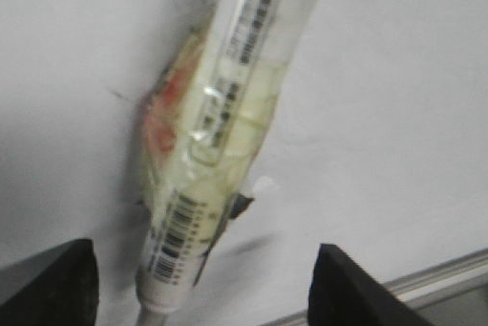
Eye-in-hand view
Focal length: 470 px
The marker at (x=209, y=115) lies roughly 4.9 cm from the fingertips.
The whiteboard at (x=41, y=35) is located 6.7 cm from the end effector's fingertips.
